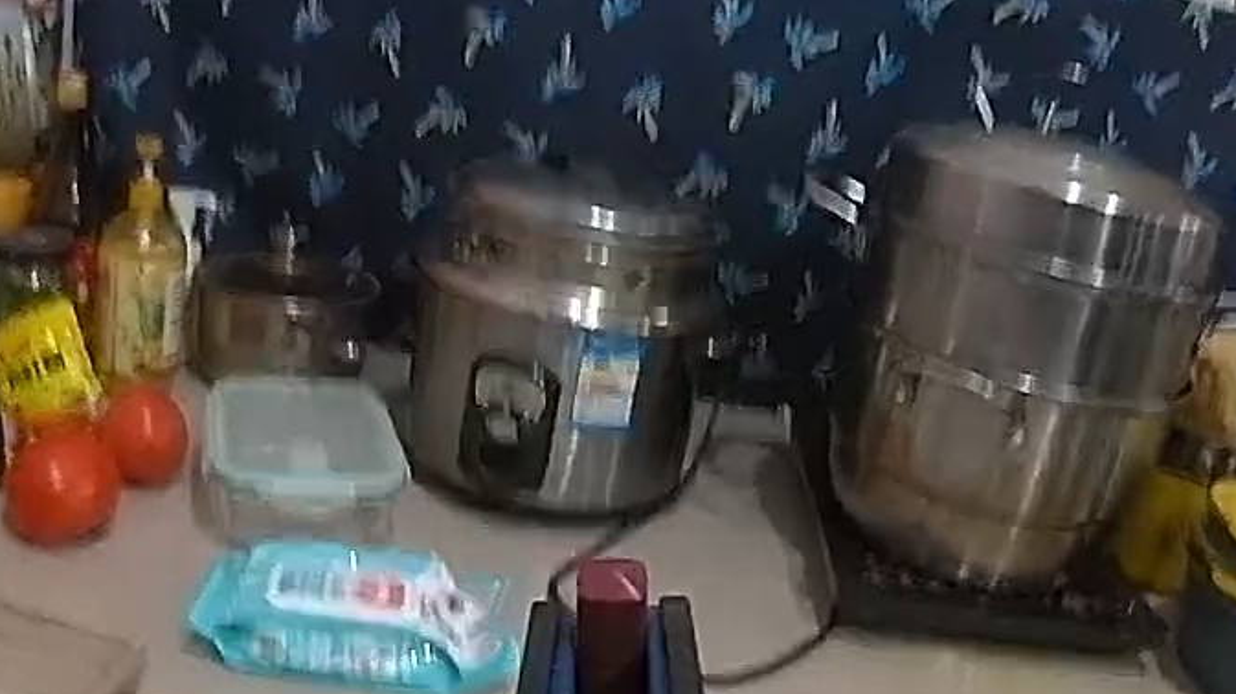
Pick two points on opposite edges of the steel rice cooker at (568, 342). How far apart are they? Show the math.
Real span ≈ 23.0 cm
Endpoints: (417, 320), (702, 362)
Span in pixels = √((702 − 417)² + (362 − 320)²) = 288 px
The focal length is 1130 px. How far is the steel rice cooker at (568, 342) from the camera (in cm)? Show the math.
Distance = focal length × real span ÷ span in pixels = 1130 × 23.0 ÷ 288 = 90.2 cm
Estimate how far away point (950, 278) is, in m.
0.78
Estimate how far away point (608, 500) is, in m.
0.91
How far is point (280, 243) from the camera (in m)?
1.09
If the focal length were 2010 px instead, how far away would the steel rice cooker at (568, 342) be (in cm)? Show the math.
Distance = focal length × real span ÷ span in pixels = 2010 × 23.0 ÷ 288 = 160.5 cm
